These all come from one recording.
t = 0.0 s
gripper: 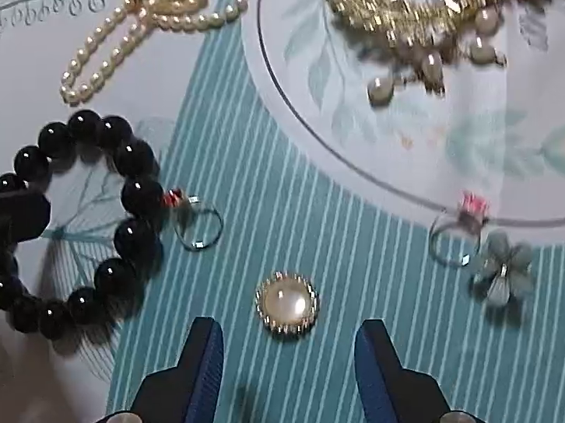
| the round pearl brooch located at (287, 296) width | 0.019 m |
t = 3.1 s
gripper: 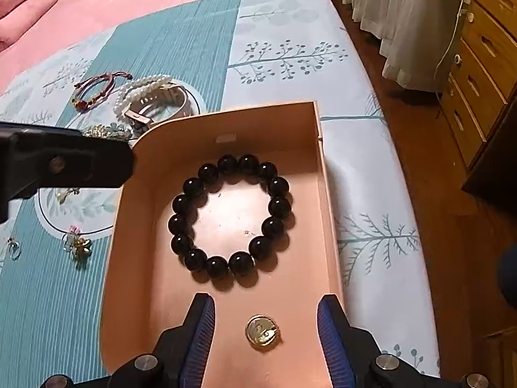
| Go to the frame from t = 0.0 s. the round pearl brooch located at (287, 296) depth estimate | 0.146 m |
